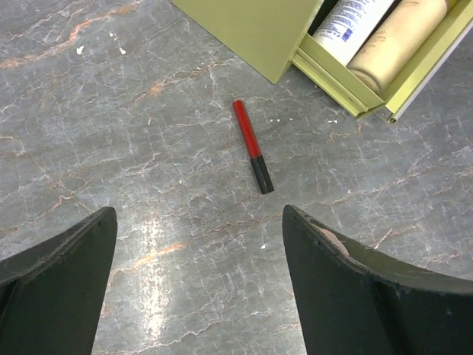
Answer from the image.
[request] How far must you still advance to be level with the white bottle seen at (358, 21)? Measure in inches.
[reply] ~8.4 inches
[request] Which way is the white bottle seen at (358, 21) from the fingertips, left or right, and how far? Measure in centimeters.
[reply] right 14.6 centimeters
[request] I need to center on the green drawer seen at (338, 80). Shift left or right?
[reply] right
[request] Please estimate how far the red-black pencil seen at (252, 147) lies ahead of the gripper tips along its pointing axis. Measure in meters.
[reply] ~0.151 meters
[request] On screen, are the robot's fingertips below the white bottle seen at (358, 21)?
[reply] yes
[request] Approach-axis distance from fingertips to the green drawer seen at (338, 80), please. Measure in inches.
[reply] ~7.1 inches
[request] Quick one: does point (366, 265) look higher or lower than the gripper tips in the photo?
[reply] lower
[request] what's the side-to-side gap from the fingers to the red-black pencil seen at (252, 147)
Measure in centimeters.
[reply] right 5.4 centimeters
